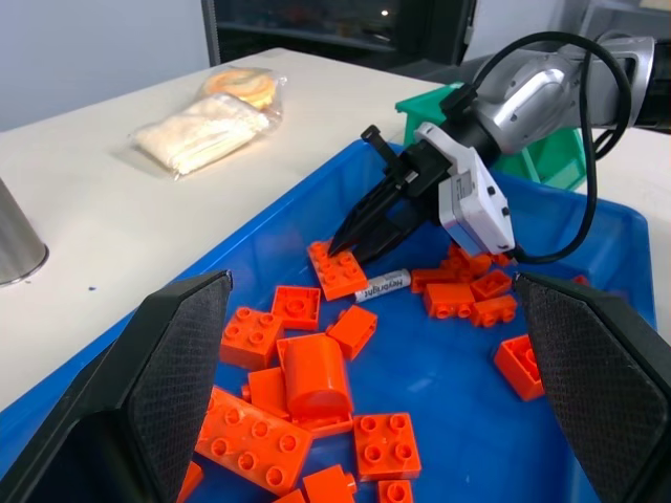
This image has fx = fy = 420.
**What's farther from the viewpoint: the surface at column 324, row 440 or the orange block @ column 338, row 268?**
Farther: the orange block @ column 338, row 268

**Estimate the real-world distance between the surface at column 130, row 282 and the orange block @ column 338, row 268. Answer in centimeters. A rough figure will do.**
Roughly 15 centimeters in a straight line.

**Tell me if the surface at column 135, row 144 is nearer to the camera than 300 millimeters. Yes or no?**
No

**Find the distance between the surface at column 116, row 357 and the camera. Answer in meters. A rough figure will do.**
Its depth is about 0.06 meters.

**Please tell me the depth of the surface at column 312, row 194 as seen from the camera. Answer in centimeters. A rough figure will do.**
That's 30 centimeters.

